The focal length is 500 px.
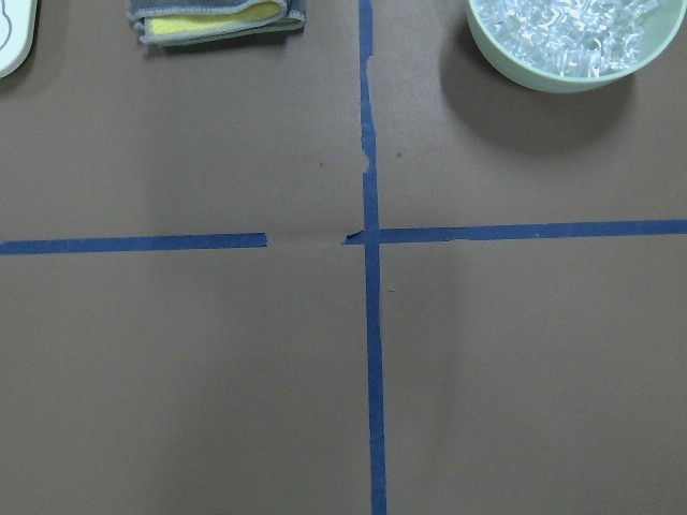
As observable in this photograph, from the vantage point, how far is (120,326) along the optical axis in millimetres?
334

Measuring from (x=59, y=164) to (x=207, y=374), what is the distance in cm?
18.2

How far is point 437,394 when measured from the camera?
0.324 m

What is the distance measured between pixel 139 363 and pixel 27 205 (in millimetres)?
137

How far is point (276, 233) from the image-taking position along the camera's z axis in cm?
34.0

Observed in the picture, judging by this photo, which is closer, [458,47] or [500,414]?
[500,414]

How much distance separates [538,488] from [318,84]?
30.8 centimetres

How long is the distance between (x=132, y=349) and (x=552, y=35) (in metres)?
0.346

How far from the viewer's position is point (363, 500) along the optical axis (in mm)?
316

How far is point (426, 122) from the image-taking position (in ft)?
1.142

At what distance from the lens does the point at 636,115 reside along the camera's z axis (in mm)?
346

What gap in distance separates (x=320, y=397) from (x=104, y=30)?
12.05 inches

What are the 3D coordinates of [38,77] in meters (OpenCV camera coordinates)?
(-0.223, -0.129, 0.359)

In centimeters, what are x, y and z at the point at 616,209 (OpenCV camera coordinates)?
(18.5, -3.1, 33.7)

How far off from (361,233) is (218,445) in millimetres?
168

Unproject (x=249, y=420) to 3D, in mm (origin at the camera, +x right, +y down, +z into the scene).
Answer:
(-62, 107, 324)

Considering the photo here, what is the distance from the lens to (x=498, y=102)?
1.144ft

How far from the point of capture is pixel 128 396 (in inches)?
12.91

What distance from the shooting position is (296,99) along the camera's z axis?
0.353 metres

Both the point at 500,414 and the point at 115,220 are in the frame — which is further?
the point at 115,220

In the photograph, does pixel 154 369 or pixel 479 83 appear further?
pixel 479 83
